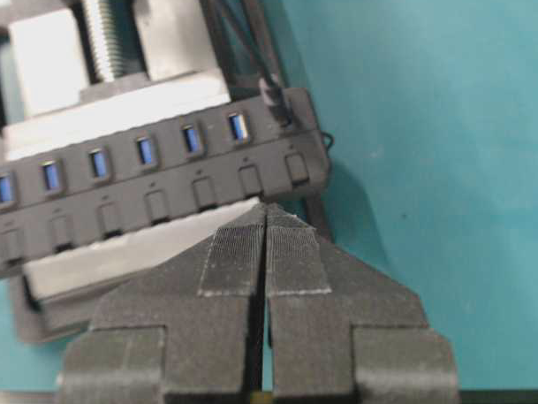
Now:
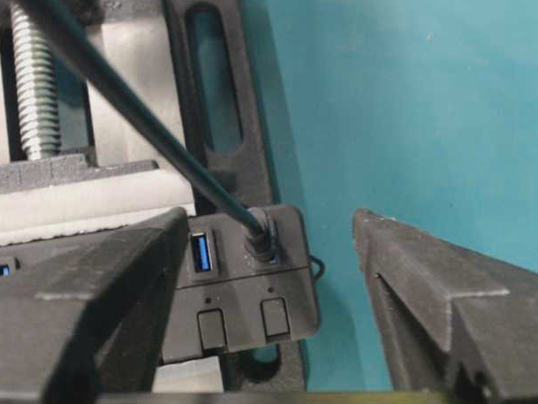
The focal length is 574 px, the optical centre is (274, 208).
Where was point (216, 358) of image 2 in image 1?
[256, 198]
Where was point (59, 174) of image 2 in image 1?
[126, 89]
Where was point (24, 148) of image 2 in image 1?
[98, 75]
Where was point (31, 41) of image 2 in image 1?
[97, 2]
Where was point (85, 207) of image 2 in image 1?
[149, 106]
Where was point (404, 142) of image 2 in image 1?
[392, 50]
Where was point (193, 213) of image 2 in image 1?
[227, 100]
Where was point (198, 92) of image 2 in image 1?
[223, 33]
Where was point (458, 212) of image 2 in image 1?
[443, 99]
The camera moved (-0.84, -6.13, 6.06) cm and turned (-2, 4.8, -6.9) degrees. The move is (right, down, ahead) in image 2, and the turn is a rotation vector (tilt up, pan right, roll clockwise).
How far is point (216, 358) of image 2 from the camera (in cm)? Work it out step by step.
Same point in image 1: (256, 198)
Lens distortion: small
With the camera's turn undone = (256, 198) rotated by (2, -4.8, 6.9) degrees = (210, 173)
Shift in y = 173 - 358 = -185 px
Pixels from centre = 173 - 208 = -35 px
Depth = (focal length * move down - pixels from centre * move ahead) / shift = (574 * (-6.13) - (-35) * 6.06) / (-185) = (-3518.62 - (-212.1)) / (-185) = -3306.52 / (-185) = 17.9 cm
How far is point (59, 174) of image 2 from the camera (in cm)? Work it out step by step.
Same point in image 1: (126, 89)
Lens distortion: small
With the camera's turn undone = (126, 89) rotated by (2, -4.8, 6.9) degrees = (89, 44)
Shift in y = 44 - 174 = -130 px
Pixels from centre = 44 - 208 = -164 px
Depth = (focal length * move down - pixels from centre * move ahead) / shift = (574 * (-6.13) - (-164) * 6.06) / (-130) = (-3518.62 - (-993.84)) / (-130) = -2524.78 / (-130) = 19.4 cm
